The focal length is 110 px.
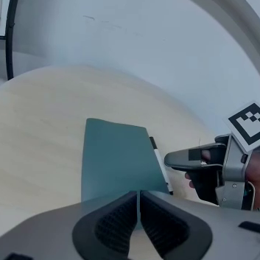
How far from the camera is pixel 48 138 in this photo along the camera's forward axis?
19.2 centimetres

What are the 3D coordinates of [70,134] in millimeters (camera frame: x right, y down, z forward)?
(-124, 8, 220)

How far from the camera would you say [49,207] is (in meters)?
0.118

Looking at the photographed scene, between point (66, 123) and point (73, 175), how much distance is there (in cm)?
12.0

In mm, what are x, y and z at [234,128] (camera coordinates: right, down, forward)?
(147, -4, 119)

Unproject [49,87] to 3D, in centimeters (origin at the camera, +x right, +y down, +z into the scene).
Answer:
(-25.4, -13.5, 30.2)

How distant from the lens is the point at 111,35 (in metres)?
0.577

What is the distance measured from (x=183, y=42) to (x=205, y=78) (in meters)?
0.291

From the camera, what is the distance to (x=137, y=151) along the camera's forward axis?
243 mm

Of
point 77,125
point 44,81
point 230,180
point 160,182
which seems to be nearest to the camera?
point 230,180

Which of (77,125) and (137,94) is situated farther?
(137,94)

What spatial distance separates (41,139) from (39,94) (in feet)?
0.545

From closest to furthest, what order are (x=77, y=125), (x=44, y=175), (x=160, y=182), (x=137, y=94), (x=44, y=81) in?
(x=44, y=175) < (x=160, y=182) < (x=77, y=125) < (x=44, y=81) < (x=137, y=94)

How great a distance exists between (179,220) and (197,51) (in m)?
0.861

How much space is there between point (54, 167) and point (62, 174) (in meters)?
0.019

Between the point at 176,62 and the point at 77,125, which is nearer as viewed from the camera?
the point at 77,125

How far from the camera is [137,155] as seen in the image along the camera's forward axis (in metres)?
0.236

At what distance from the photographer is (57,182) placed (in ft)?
0.486

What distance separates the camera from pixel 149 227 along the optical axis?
8.2cm

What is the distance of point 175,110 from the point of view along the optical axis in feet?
1.804

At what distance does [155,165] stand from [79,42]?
0.848 m

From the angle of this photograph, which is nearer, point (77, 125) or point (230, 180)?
point (230, 180)

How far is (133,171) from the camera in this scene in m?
0.203
